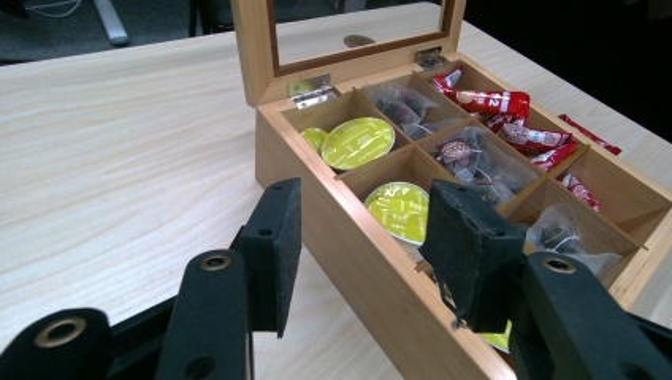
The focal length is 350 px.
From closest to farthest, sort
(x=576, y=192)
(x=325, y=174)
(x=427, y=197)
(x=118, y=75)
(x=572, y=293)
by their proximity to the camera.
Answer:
(x=572, y=293), (x=325, y=174), (x=427, y=197), (x=576, y=192), (x=118, y=75)

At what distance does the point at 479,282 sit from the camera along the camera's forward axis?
0.076 metres

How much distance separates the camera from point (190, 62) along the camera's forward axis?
38.2 centimetres

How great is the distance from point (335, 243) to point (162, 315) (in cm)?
15.2

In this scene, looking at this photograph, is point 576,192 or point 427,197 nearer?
point 427,197

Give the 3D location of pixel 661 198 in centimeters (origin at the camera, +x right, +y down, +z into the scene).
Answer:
(23.8, 0.6, 25.0)

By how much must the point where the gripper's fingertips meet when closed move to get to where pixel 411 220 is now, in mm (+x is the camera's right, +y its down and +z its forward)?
(35, 11, 91)

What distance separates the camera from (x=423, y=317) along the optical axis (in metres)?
0.168

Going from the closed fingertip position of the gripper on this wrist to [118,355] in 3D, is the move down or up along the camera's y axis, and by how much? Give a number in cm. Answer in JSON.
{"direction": "down", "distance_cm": 2.2}

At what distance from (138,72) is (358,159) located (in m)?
0.273

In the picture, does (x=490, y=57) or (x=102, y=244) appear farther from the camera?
(x=490, y=57)

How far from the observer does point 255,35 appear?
0.213 meters

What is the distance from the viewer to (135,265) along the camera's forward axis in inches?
8.89

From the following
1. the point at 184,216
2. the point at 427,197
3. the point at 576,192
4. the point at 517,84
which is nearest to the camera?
the point at 427,197

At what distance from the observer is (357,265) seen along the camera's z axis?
203 millimetres

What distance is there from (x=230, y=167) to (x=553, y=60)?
2.980 feet

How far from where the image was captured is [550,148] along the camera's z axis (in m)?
0.278

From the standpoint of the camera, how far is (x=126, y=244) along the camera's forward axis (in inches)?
9.19

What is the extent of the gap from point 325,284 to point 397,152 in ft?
0.338

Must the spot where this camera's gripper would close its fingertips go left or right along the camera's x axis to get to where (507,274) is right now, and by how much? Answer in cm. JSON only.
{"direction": "right", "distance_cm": 2.8}

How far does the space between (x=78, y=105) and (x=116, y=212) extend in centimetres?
13.6

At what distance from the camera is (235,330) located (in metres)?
0.054

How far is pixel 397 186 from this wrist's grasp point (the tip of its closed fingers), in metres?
0.123

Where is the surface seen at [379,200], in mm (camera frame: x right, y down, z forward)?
(28, 7, 223)

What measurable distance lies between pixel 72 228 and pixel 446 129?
0.274 meters

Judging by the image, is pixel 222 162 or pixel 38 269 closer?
pixel 38 269

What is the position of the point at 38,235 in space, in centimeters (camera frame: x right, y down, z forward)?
(-19.8, 3.0, 22.7)
